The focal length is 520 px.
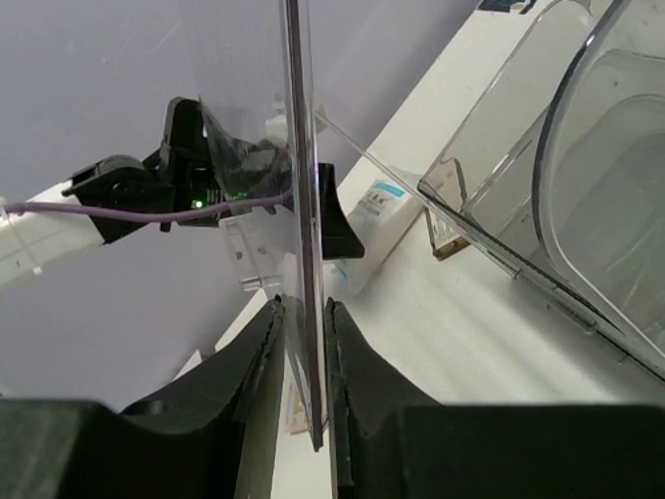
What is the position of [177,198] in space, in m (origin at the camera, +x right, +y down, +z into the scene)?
(-0.142, -0.047, 0.475)

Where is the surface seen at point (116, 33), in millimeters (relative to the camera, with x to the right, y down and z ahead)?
(-273, -273, 654)

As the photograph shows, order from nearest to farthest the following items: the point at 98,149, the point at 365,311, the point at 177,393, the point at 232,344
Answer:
the point at 177,393 → the point at 232,344 → the point at 365,311 → the point at 98,149

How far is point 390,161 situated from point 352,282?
0.206 metres

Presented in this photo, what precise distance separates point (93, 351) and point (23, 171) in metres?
0.308

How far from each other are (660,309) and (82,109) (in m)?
0.680

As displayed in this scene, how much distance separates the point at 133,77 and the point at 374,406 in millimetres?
709

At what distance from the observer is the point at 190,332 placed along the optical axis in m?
0.882

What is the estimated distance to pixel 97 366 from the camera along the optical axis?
846 mm

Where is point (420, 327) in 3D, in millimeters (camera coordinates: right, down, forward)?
(93, 82, 550)

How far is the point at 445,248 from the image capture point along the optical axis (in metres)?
0.564

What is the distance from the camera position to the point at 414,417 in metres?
0.034

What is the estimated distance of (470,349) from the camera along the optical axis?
0.489 m

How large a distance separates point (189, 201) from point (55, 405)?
1.529 ft

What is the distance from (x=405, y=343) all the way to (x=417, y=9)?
0.517m

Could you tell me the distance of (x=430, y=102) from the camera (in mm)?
742

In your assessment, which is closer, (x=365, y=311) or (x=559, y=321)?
(x=559, y=321)

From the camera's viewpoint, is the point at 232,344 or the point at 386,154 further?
the point at 386,154

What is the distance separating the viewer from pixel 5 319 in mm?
758

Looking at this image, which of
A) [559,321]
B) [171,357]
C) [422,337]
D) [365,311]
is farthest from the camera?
[171,357]

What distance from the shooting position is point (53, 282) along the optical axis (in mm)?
761

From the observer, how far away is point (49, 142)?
0.679 m

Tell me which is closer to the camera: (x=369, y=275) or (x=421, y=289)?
(x=421, y=289)
